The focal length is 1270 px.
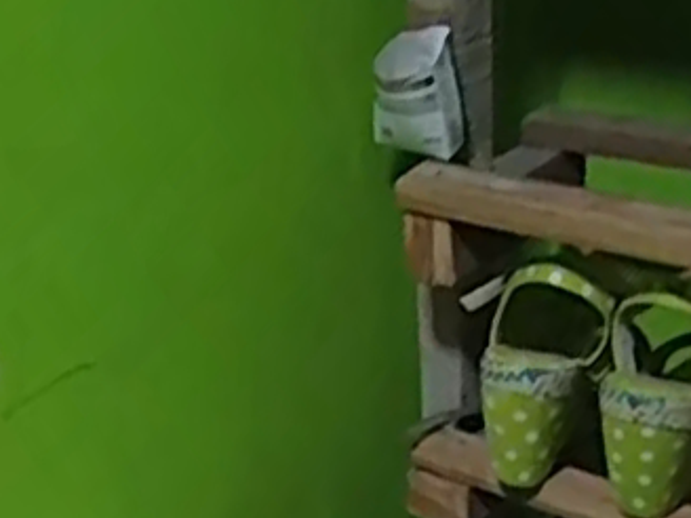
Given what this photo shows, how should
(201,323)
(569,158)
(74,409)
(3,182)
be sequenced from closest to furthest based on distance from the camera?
(3,182) < (74,409) < (201,323) < (569,158)

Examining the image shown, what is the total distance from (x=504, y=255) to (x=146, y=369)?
0.239 m

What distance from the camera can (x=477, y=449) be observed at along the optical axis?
2.793 feet

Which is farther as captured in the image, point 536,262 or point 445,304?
point 445,304

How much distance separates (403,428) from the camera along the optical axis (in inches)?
37.47

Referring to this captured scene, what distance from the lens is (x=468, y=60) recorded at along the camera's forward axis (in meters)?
0.847

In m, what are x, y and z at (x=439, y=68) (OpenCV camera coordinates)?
(0.061, -0.124, 0.825)

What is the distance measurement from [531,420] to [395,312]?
6.78 inches

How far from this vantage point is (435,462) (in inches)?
34.21

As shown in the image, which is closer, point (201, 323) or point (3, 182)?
point (3, 182)

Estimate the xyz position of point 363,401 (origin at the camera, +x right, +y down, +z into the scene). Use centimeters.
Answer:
(1.3, 10.5, 93.4)

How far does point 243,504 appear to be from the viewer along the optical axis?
0.867 m

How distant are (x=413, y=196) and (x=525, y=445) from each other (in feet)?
0.565

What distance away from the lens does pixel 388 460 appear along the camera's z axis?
955mm

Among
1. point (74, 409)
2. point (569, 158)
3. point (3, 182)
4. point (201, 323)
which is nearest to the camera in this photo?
point (3, 182)

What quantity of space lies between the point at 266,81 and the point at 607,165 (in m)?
0.271

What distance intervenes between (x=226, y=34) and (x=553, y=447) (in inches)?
13.01

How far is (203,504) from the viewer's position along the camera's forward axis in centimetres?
84.4

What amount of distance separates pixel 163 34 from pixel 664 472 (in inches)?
15.59

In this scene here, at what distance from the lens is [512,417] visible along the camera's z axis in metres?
0.781

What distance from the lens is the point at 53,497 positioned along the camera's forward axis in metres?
0.730

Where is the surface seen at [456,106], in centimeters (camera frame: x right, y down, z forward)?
(7.2, -10.0, 82.9)

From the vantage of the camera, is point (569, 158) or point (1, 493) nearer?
point (1, 493)
